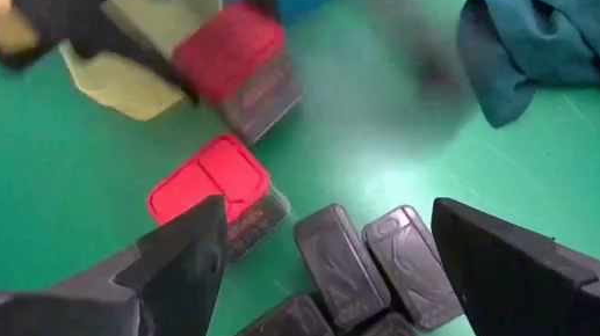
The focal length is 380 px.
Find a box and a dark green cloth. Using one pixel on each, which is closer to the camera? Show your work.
Box: at (231, 59), depth ≈ 21.8 cm
Dark green cloth: at (564, 33), depth ≈ 26.8 cm
Depths: 21.8 < 26.8
Closer: box
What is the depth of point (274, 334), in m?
0.185
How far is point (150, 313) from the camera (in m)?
0.062
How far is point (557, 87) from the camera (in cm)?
29.3
